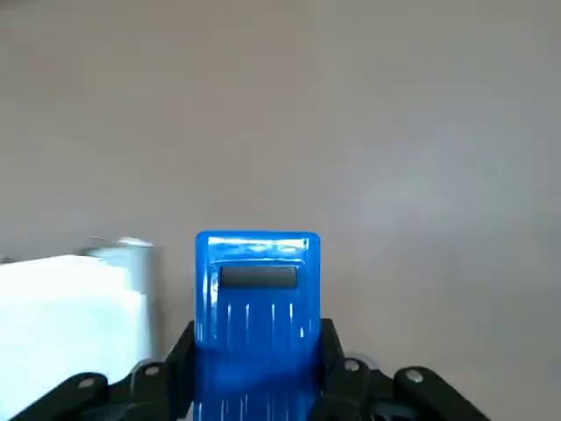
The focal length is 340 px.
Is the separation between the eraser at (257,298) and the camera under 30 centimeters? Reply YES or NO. YES
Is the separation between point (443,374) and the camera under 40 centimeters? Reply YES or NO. YES
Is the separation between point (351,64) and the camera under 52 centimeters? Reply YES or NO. YES
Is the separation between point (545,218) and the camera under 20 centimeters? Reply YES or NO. NO
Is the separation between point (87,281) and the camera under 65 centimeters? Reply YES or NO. YES
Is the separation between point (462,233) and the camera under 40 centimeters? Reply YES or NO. YES
